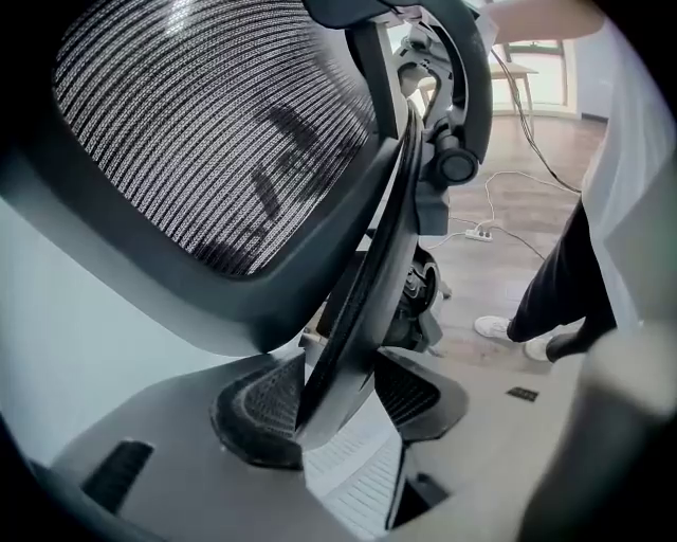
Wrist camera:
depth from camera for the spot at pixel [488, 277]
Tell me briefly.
About 0.810 meters.

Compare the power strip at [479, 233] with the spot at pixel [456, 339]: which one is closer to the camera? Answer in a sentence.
The spot at pixel [456, 339] is in front.

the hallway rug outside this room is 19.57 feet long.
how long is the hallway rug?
the hallway rug is 19.57 feet long.

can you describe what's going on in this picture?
a wide fisheye view shows a black mesh office chair up close, with the gripper's dark fingers near the bottom. on the right, someone in dark trousers and white shoes is standing on a wood-look floor with cables running across it. there's a table by a bright window in the background.

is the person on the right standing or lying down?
standing up

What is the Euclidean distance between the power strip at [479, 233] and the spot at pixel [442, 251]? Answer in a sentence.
It's about 0.313 meters.

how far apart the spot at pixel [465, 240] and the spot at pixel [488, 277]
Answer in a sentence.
I get 0.324 meters.

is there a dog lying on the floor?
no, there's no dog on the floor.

